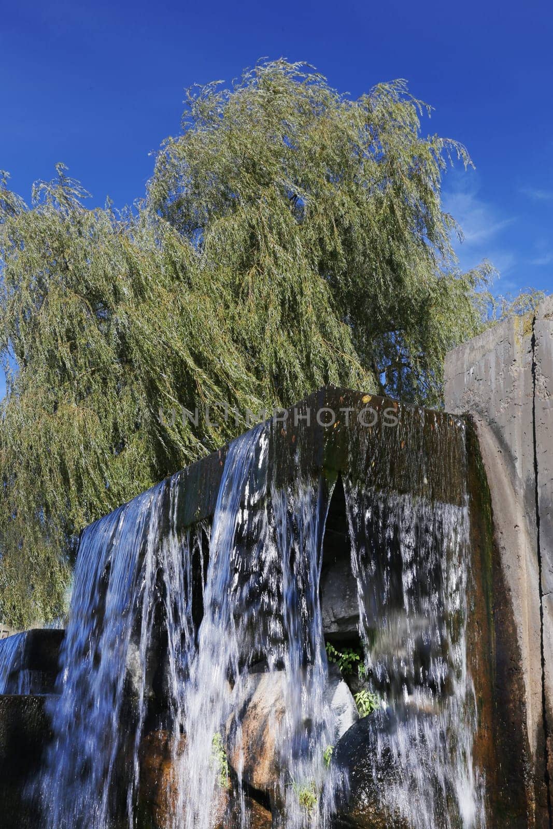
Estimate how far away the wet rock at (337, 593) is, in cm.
366.8
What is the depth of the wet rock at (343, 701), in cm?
364.5
